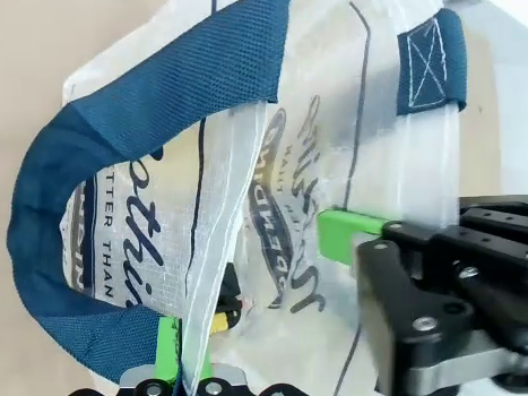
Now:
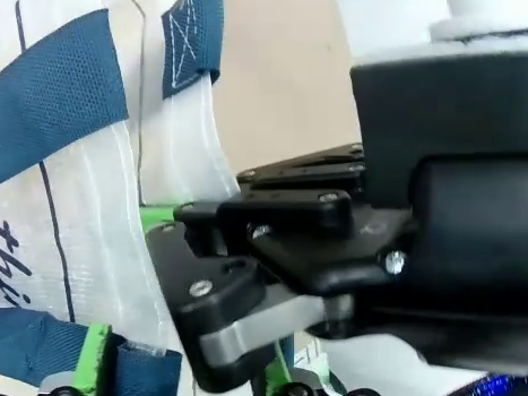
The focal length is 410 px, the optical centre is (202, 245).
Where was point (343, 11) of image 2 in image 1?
[499, 79]
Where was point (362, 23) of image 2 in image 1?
[515, 95]
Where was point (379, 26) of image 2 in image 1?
out of view
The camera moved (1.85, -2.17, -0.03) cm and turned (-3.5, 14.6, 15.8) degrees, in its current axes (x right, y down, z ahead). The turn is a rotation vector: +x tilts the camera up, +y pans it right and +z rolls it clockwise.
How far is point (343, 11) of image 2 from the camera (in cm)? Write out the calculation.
In image 1: (499, 79)
Lens distortion: too large to triangulate
Depth: about 66.5 cm
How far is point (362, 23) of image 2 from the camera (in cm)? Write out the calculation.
In image 1: (515, 95)
Lens distortion: too large to triangulate
Depth: about 66.8 cm
